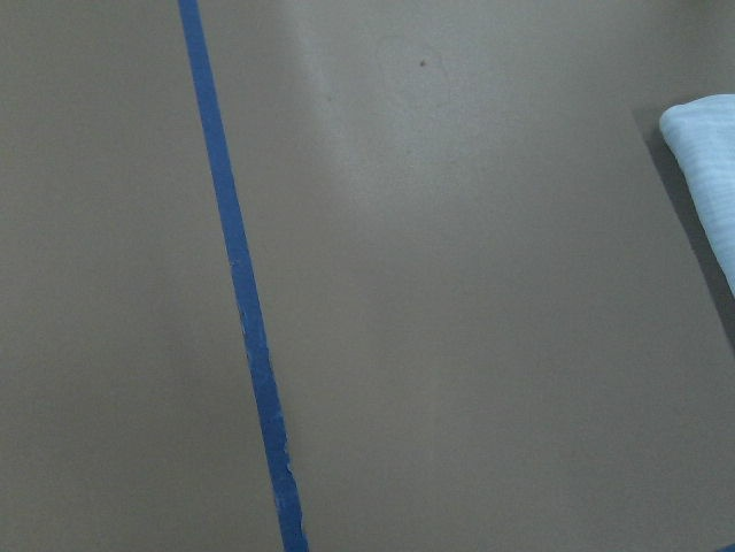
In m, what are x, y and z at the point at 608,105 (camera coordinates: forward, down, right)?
(0.311, -0.101, 0.140)

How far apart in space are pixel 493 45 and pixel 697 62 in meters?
0.134

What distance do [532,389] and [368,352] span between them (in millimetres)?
81

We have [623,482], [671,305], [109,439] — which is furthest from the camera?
[671,305]

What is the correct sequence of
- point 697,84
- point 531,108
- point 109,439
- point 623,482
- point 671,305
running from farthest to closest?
point 697,84, point 531,108, point 671,305, point 623,482, point 109,439

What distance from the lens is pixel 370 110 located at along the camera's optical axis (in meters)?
0.285

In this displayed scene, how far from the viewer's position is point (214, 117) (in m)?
0.270

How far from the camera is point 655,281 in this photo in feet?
0.924

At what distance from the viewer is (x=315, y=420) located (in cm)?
23.5

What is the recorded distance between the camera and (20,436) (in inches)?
8.52

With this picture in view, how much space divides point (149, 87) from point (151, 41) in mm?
28

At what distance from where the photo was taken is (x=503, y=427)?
247 mm

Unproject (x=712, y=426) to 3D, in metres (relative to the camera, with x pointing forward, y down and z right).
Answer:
(0.263, 0.073, 0.171)

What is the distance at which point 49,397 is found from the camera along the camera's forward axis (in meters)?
0.222

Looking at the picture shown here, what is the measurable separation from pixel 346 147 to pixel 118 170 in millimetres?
111

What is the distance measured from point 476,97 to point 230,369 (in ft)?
0.643

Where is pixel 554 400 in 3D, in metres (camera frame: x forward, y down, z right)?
(0.254, 0.058, 0.088)

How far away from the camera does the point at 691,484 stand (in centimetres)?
25.3

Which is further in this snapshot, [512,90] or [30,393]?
[512,90]

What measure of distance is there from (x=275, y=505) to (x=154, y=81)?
0.212 meters

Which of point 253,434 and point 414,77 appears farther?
point 414,77

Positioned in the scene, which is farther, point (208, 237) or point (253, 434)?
point (208, 237)

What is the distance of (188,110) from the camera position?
269mm
